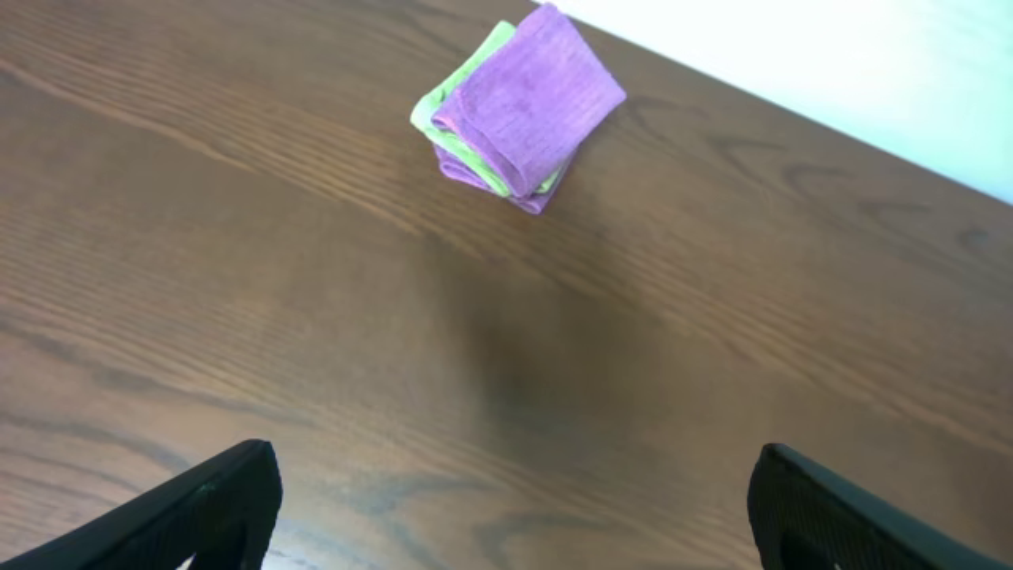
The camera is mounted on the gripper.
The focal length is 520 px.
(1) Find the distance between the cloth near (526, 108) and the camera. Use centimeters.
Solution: The camera is 43.9 cm from the cloth near (526, 108).
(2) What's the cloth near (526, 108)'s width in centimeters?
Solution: 10.6 cm
